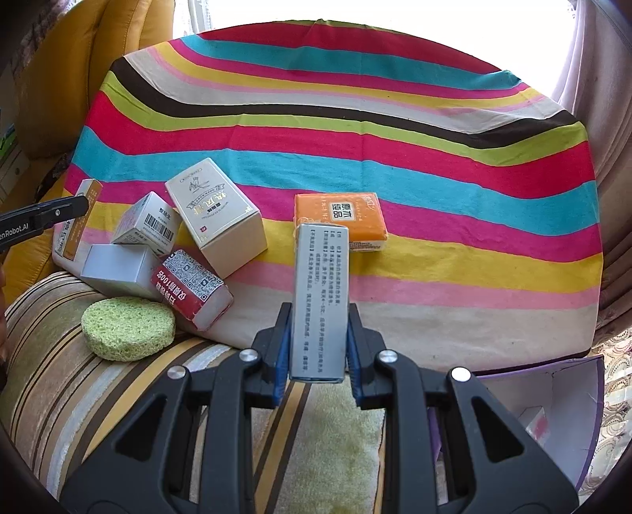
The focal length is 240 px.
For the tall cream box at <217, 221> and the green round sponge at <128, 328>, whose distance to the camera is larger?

The tall cream box

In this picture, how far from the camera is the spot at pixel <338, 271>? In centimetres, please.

10.8 cm

